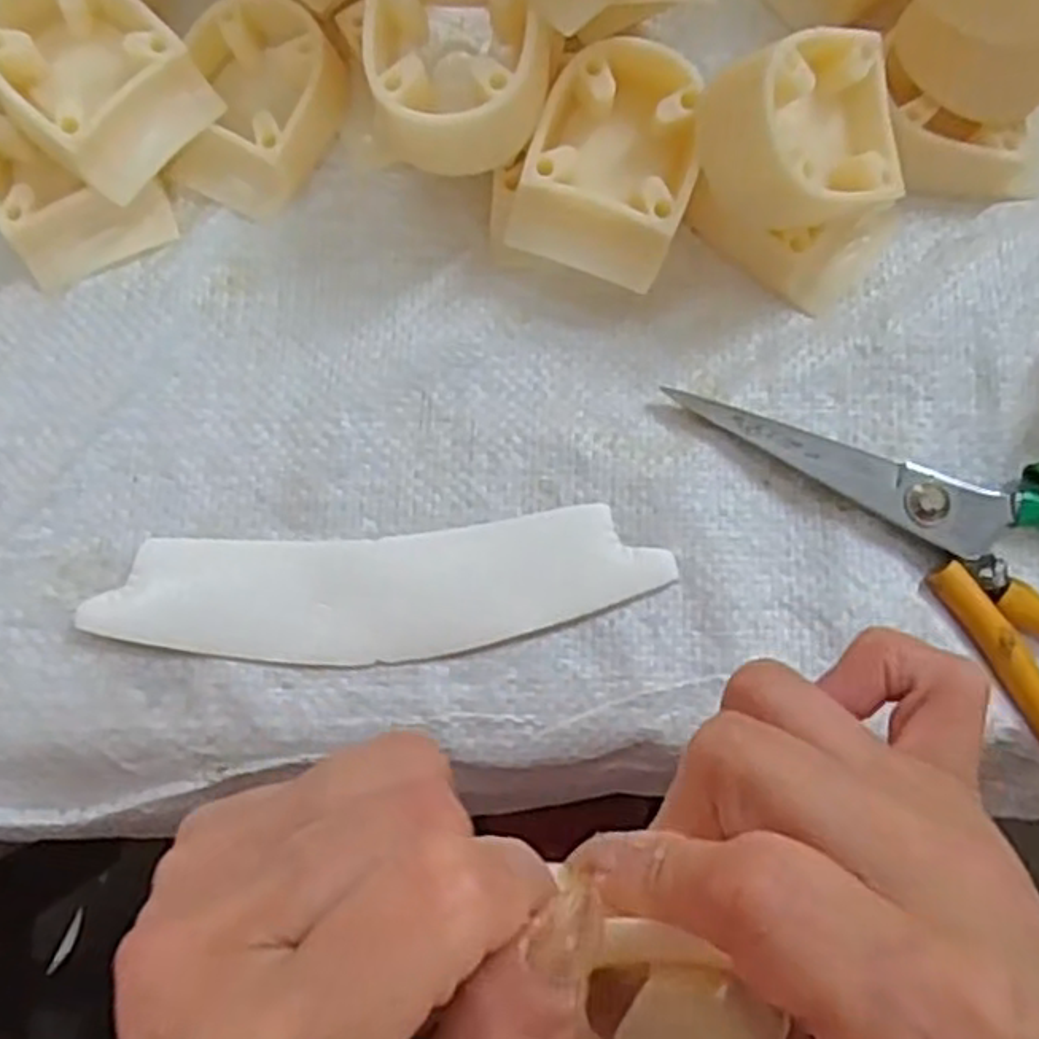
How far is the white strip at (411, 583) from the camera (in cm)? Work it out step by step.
Opposite edges: (73, 617), (677, 568)
Actual size ~ 16.7 cm
Apparent size = sqrt((677 - 73)**2 + (617 - 568)**2) = 606 px
Focal length ~ 960 px
Distance = focal length * actual size / apparent size = 960 * 16.7 / 606 = 26.5 cm
